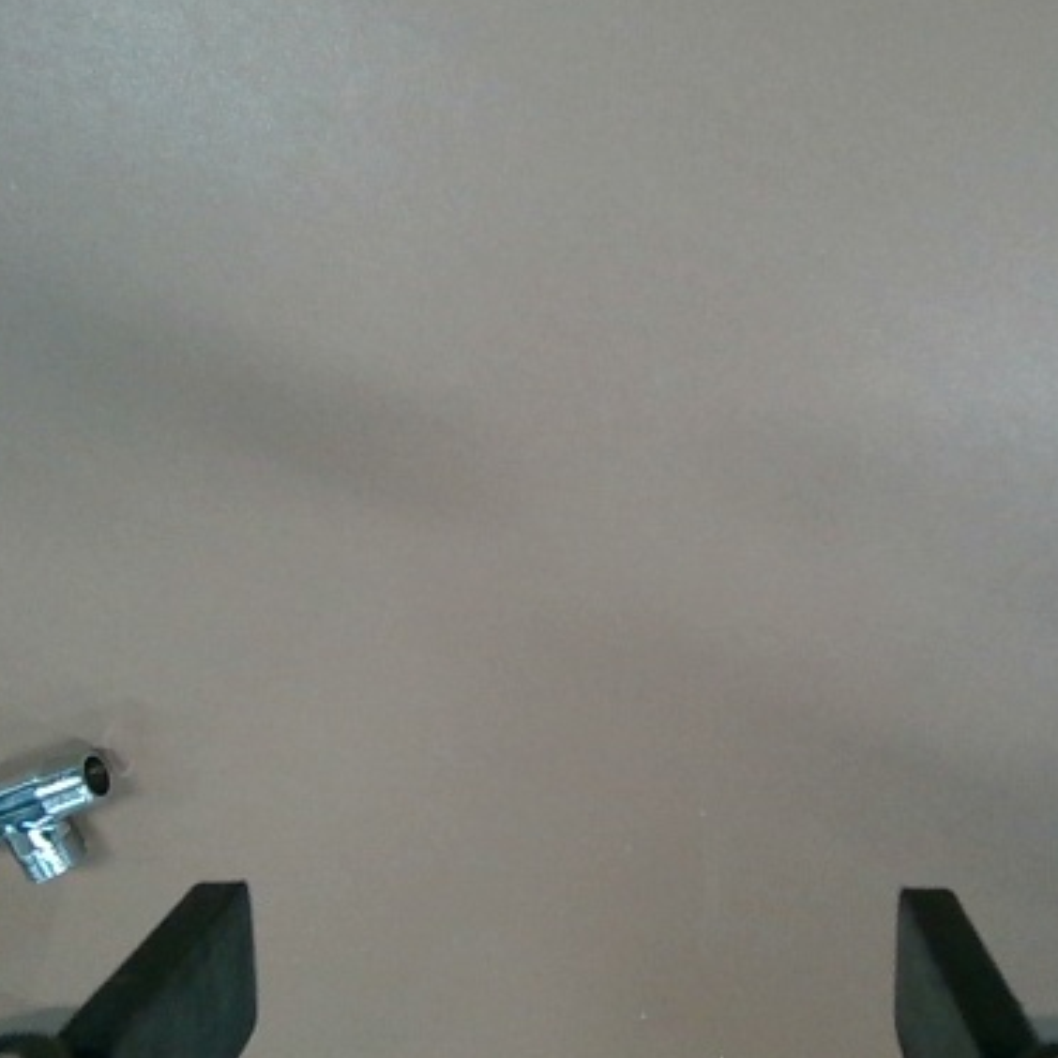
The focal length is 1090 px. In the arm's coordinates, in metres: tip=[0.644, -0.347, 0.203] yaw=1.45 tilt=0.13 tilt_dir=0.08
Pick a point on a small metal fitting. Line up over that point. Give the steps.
Small metal fitting: pixel (23, 811)
Where the gripper would land: (595, 592)
Error right in the image ≈ -0.193 m
Error up in the image ≈ -0.067 m
Image right, in the arm's axes = (cos(yaw), sin(yaw)) = (cos(1.45), sin(1.45)) = (0.121, 0.993)
Image up, in the arm's axes = (-sin(yaw), cos(yaw)) = (-0.993, 0.121)
Move = error right × image right + error up × image up = -0.193 × (0.121, 0.993) + (-0.067) × (-0.993, 0.121) = (0.043, -0.200) m
Goal = tip + move = (0.644, -0.347) + (0.043, -0.200) = (0.687, -0.547) m
Length of the move = √(0.043² + (-0.200)²) = 0.205 m
Lined up before the move (within 0.02 m)? 0.205 ≥ 0.02, so no
